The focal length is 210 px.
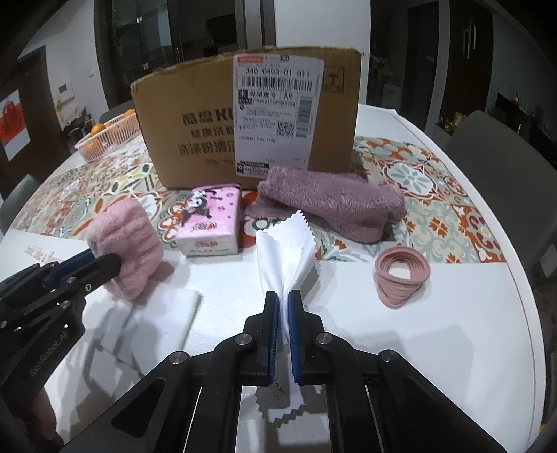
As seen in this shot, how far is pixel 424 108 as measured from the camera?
1886 millimetres

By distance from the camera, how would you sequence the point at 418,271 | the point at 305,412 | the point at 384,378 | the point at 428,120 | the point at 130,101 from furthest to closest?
1. the point at 428,120
2. the point at 130,101
3. the point at 418,271
4. the point at 305,412
5. the point at 384,378

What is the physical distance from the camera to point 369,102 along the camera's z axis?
8.819 ft

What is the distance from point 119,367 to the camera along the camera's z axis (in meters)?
0.11

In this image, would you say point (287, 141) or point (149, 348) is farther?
point (287, 141)

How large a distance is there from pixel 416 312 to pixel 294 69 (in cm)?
20.9

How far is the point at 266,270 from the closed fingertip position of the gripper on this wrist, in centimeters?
2.2

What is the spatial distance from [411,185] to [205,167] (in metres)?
0.26

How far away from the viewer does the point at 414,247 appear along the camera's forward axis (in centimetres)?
17.4

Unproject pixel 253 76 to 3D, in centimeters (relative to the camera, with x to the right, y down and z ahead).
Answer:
(-2.2, -13.3, 13.7)

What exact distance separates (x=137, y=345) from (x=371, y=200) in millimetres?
209

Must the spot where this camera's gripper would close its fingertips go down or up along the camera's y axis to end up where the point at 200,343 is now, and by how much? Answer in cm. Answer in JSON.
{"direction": "down", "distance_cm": 3.5}

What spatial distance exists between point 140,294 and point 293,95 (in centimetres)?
21.1

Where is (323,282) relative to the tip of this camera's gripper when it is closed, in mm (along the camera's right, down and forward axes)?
(30, -4, 28)

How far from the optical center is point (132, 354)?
11.7 cm

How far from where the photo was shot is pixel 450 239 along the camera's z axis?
17.8 centimetres

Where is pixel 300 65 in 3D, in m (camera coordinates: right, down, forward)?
(0.014, -0.135, 0.125)

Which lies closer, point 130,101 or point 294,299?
point 294,299

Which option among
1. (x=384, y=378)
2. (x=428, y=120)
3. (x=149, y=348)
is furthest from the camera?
(x=428, y=120)

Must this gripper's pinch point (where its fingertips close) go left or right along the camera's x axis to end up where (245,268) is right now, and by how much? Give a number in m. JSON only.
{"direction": "left", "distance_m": 0.029}

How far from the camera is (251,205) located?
21.7 cm

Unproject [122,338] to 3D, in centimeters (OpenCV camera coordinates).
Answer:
(-12.9, 7.9, 12.4)

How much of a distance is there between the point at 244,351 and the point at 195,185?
21.7cm

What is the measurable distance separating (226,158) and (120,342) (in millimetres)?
198

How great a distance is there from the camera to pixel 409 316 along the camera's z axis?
13.2 centimetres

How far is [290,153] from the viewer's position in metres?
0.19

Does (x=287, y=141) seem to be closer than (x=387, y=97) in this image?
Yes
